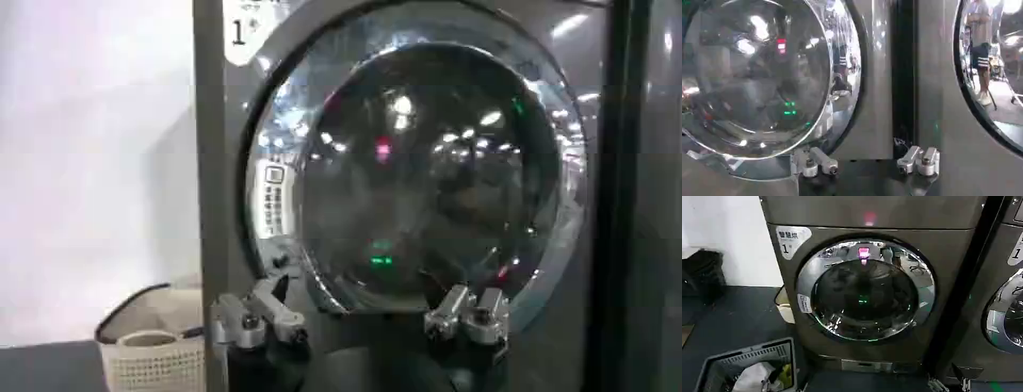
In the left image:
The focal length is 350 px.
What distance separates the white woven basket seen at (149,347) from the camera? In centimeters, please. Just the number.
70.4
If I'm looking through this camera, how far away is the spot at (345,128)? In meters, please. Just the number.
0.529
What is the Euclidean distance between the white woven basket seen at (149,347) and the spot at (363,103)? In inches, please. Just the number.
25.0
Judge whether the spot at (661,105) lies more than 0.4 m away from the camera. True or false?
True.
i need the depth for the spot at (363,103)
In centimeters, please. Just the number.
52.8
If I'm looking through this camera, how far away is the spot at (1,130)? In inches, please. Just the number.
44.1
